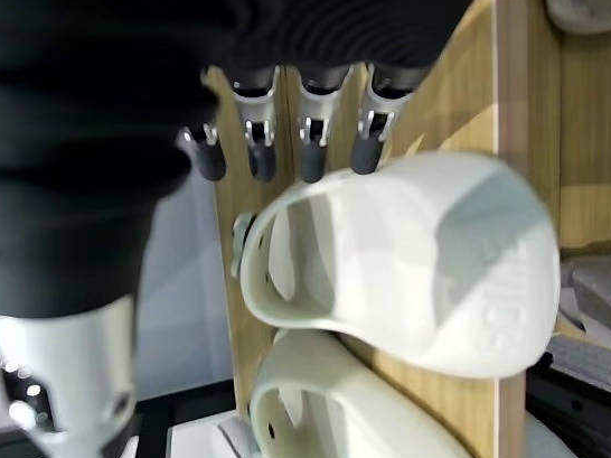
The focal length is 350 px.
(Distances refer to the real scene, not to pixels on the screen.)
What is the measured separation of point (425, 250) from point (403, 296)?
23 mm

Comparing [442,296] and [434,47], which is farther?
[442,296]

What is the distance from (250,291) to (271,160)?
0.083 meters

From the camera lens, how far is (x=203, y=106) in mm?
60

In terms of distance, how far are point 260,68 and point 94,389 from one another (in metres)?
0.072

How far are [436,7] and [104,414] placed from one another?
0.331ft

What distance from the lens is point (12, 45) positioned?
0.133 feet

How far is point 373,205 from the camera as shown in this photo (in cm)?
15.5

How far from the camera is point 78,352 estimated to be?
6.2cm

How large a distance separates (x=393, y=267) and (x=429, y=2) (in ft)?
0.338

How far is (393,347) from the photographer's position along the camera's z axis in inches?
5.89

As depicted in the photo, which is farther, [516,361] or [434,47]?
[516,361]

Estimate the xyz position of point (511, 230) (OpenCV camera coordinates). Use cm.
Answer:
(6.9, 0.0, 12.2)

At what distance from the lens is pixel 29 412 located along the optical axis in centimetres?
6.2

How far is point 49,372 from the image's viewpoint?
0.061 meters

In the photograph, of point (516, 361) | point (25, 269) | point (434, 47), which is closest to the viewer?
point (25, 269)

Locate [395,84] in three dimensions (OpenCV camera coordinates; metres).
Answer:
(0.026, -0.042, 0.104)

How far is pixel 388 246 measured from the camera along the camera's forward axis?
150 mm

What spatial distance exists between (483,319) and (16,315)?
0.132 m

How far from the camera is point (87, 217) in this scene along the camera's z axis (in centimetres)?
5.3

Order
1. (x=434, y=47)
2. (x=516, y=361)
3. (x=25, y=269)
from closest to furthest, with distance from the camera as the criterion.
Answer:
(x=25, y=269)
(x=434, y=47)
(x=516, y=361)

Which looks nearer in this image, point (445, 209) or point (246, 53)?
point (246, 53)

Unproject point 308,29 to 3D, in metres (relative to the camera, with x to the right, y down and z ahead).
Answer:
(0.000, -0.035, 0.064)
